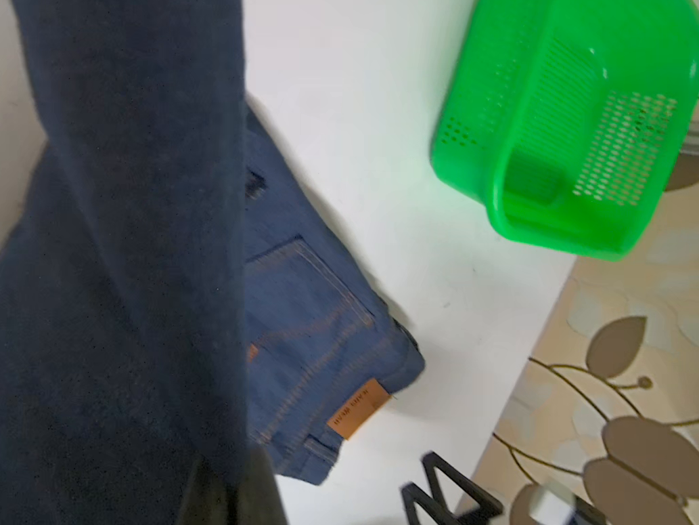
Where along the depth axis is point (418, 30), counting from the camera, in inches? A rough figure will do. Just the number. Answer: 17
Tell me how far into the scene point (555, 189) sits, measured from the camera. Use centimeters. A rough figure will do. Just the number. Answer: 70
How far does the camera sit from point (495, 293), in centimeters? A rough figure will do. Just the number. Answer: 70
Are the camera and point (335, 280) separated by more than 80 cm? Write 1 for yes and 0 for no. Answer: 0
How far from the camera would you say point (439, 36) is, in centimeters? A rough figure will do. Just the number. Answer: 46
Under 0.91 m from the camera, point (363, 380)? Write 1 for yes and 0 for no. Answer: 1
